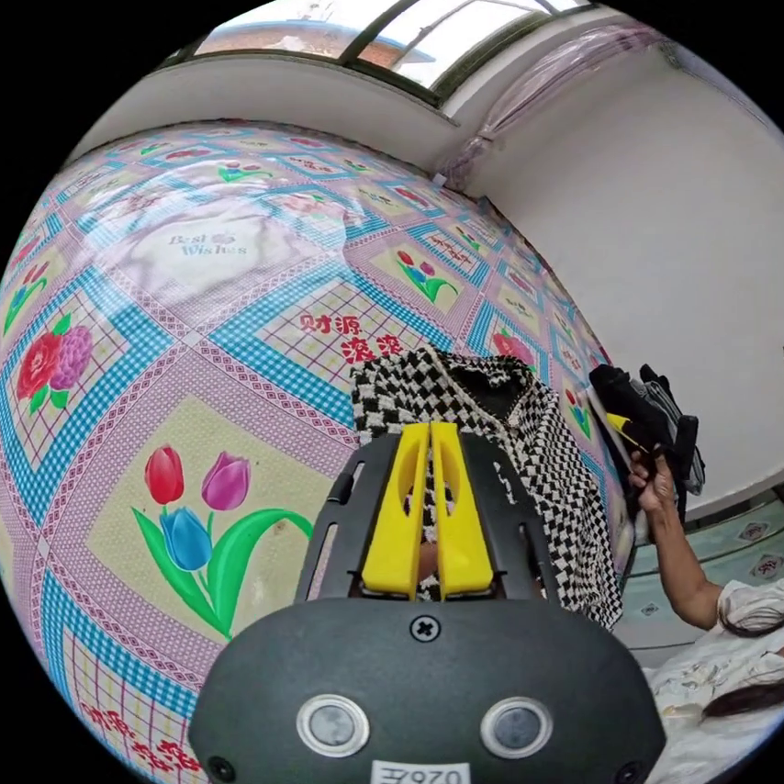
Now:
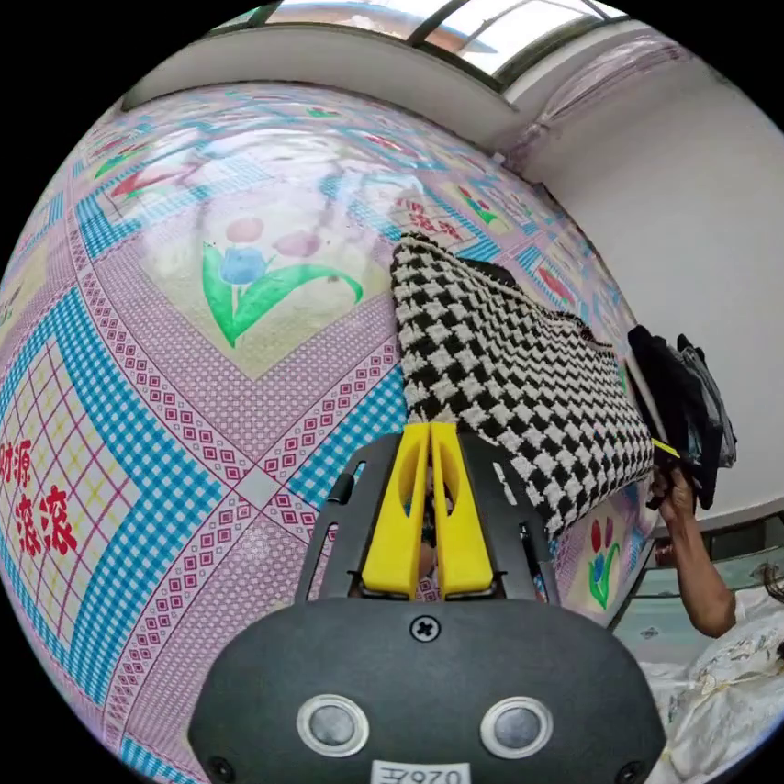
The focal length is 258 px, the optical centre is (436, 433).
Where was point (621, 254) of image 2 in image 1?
[573, 265]
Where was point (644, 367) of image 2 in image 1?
[606, 405]
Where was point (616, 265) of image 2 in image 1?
[569, 277]
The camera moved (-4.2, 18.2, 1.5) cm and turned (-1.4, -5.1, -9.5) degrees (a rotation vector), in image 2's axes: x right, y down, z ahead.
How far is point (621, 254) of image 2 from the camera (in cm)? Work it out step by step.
In image 1: (573, 265)
Lens distortion: too large to triangulate
Estimated depth ≈ 94.3 cm
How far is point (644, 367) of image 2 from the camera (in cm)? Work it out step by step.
In image 1: (606, 405)
Lens distortion: too large to triangulate
Estimated depth ≈ 58.5 cm
